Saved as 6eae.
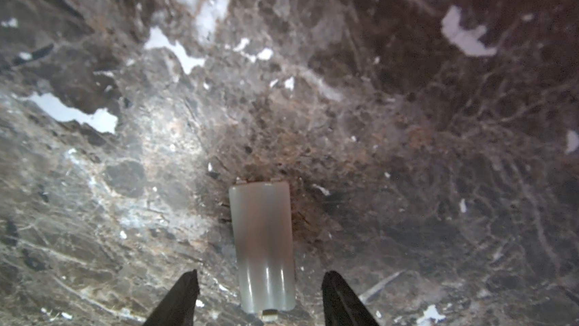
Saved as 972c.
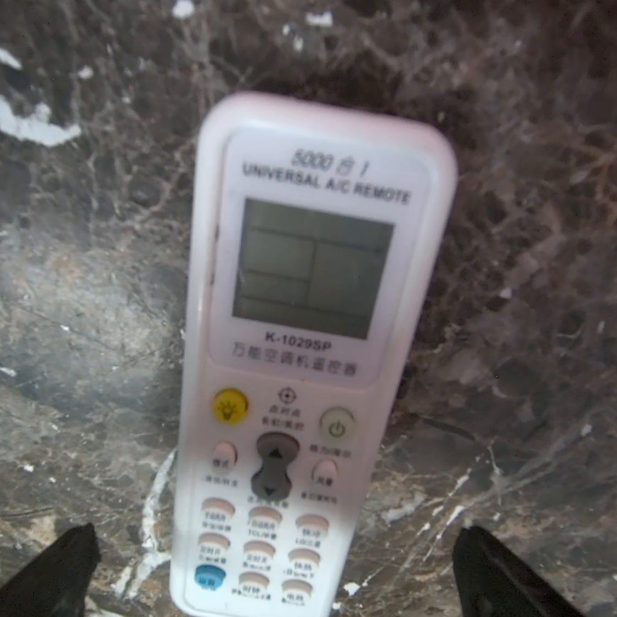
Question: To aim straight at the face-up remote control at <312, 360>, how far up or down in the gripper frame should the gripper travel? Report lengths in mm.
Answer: 44 mm up.

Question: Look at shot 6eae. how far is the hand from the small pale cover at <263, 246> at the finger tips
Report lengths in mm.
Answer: 14 mm.

